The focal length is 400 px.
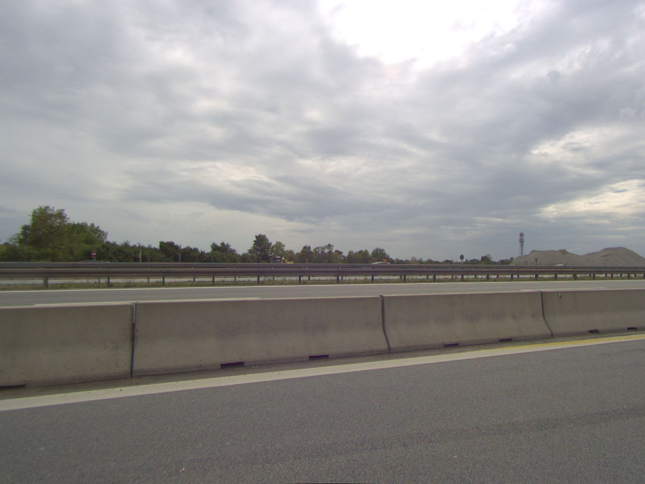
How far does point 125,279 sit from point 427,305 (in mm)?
13272

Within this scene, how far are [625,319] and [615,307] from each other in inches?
11.5

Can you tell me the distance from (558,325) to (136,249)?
54246 mm

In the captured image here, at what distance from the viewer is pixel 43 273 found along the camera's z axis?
48.1 ft

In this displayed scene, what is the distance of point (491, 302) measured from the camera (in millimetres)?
7038

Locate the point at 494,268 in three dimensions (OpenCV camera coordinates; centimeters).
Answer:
(1036, 150, 2363)

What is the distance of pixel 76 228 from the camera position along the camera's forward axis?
250 ft

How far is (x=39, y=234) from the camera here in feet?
195

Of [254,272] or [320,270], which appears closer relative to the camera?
[254,272]

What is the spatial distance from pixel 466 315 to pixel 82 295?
1114cm

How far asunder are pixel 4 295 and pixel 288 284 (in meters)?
9.38

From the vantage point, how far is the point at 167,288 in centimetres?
1455

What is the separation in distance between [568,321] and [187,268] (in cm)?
1382

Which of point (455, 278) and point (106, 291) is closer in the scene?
point (106, 291)

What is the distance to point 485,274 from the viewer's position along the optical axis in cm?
2367

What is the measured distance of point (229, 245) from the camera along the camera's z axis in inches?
3033

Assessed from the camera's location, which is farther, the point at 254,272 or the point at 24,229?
the point at 24,229

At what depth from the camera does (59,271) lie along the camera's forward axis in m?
15.0

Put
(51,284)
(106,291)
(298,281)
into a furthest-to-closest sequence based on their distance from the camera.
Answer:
(298,281) → (51,284) → (106,291)

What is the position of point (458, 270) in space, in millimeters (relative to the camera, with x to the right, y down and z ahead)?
(7777, 1589, 22409)

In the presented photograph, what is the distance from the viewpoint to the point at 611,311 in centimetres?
822

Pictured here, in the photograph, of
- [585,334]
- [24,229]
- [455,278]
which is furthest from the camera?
[24,229]

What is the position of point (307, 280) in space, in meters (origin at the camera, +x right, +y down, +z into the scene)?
(-0.69, 1.78, 19.15)
